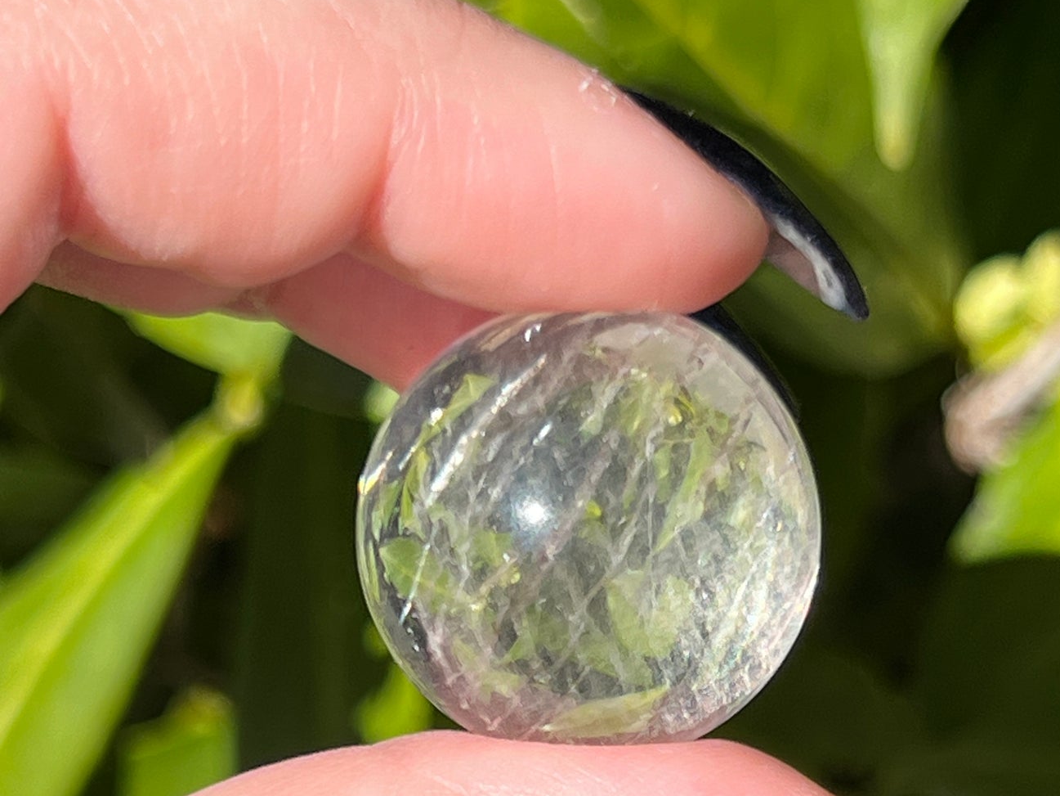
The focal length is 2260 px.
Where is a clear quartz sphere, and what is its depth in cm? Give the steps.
Position in the image: (591, 528)
Edges: (358, 541), (817, 516)
Size in pixels = sqrt((817 - 358)**2 + (541 - 516)**2) = 460 px
True size ~ 2.6 cm
Depth = focal length * true size / size in pixels = 2260 * 2.6 / 460 = 12.8 cm
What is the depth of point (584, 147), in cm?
15.4
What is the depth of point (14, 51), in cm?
13.8
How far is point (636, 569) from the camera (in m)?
0.125
